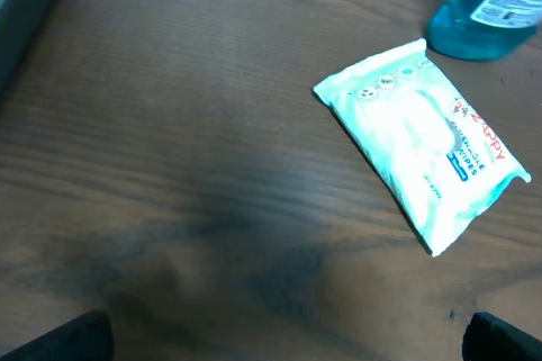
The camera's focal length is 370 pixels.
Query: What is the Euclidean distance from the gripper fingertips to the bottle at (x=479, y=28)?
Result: roughly 27.6 cm
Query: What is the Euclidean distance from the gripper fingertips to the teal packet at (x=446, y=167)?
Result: roughly 15.1 cm
